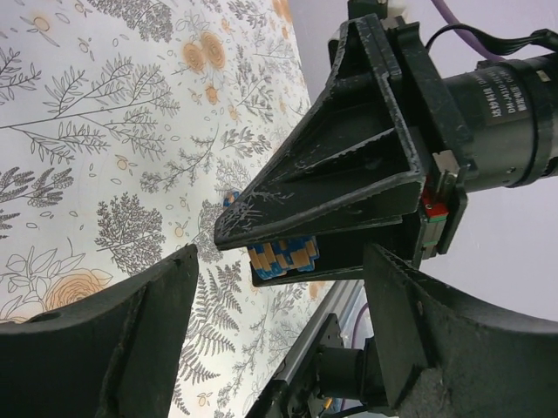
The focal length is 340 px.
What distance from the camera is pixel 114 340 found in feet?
0.25

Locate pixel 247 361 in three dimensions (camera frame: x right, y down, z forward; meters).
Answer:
(-0.038, 0.155, 0.347)

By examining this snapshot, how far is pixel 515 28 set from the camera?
0.52 meters

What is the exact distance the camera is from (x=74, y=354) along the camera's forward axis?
62 mm

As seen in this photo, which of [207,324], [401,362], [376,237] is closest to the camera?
[401,362]

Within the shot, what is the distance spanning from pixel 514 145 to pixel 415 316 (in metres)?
0.10

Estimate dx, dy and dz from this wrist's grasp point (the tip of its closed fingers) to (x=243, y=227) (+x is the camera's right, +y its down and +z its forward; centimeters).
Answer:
(-1.4, -1.3, -1.6)

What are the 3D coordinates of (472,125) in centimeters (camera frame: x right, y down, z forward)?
(7.7, -3.4, 13.8)

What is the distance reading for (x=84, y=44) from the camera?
235 millimetres

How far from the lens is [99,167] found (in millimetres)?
233

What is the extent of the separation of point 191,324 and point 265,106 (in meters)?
0.30

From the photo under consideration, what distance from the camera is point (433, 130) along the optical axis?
0.13 metres

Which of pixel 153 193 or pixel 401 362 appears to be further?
pixel 153 193

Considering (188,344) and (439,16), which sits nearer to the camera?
(188,344)

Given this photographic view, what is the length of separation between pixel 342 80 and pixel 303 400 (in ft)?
1.29

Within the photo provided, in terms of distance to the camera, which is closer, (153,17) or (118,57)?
(118,57)

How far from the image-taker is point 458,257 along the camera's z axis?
0.65m

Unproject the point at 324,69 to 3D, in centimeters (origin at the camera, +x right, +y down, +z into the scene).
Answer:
(7.6, -26.5, 64.0)

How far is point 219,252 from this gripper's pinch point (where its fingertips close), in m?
0.20

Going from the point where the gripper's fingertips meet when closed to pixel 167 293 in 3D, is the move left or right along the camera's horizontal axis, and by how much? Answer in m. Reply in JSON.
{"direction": "left", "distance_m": 0.036}

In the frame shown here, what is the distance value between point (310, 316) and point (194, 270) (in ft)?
1.24

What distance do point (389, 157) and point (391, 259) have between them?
0.04m

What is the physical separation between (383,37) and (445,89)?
1.46 inches

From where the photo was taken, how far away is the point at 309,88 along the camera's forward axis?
644 mm

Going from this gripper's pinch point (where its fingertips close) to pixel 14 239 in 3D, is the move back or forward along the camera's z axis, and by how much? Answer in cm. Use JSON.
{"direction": "forward", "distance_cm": 3.3}

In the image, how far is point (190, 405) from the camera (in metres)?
0.27

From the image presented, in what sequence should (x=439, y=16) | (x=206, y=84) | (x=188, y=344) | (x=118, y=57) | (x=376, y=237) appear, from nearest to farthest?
1. (x=376, y=237)
2. (x=118, y=57)
3. (x=188, y=344)
4. (x=206, y=84)
5. (x=439, y=16)
